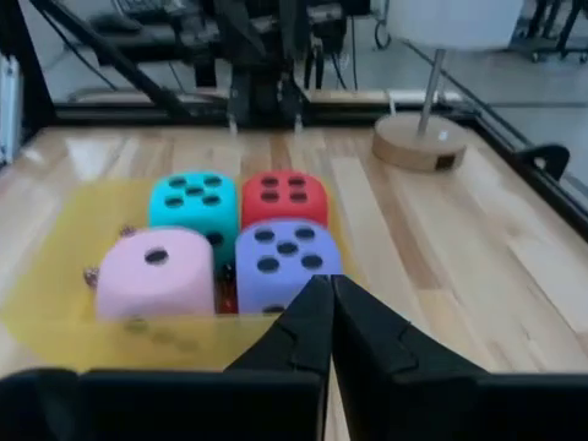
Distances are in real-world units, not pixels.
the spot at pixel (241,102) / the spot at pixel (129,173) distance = 22.7 centimetres
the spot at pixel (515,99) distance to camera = 323.5 centimetres
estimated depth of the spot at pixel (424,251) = 43.7 centimetres
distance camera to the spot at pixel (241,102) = 66.4 centimetres
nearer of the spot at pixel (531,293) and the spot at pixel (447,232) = the spot at pixel (531,293)
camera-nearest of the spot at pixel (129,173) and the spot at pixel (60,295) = the spot at pixel (60,295)
